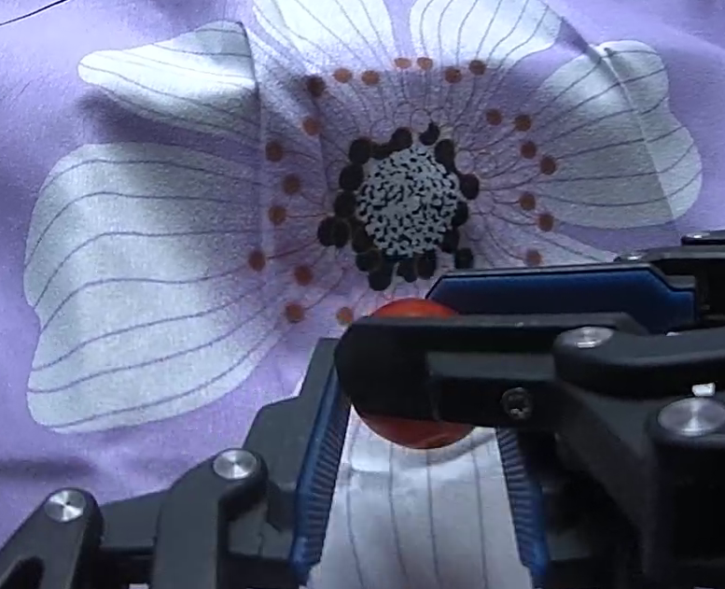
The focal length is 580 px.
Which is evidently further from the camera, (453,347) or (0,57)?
(0,57)

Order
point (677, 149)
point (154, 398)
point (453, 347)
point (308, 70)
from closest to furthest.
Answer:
point (453, 347)
point (154, 398)
point (308, 70)
point (677, 149)

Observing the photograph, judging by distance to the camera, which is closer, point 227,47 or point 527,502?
point 527,502

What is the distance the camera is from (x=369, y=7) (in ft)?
0.651

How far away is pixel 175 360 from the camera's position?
14.0cm

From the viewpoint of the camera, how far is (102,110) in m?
0.152

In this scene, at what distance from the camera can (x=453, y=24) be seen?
0.194 metres

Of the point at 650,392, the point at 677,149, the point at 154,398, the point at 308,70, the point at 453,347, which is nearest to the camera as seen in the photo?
the point at 650,392

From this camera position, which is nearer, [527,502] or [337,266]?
[527,502]

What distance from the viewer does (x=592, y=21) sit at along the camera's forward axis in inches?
7.85

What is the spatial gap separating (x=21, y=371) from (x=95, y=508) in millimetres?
67

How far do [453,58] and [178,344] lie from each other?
0.125m

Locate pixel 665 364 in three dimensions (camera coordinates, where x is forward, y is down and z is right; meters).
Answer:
(0.061, 0.009, 0.036)

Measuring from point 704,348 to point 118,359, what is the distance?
0.398 ft

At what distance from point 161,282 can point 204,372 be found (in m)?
0.027

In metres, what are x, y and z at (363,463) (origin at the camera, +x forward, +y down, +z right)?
(0.149, 0.045, 0.000)

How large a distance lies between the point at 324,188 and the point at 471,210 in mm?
47

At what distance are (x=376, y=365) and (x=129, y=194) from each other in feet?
0.309

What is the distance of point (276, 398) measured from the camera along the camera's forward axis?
5.96 inches

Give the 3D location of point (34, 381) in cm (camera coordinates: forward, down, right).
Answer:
(12.3, 2.4, -8.1)

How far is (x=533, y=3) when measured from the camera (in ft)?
0.666

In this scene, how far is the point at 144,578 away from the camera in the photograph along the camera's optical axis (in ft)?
0.244

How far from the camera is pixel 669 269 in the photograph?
115 mm
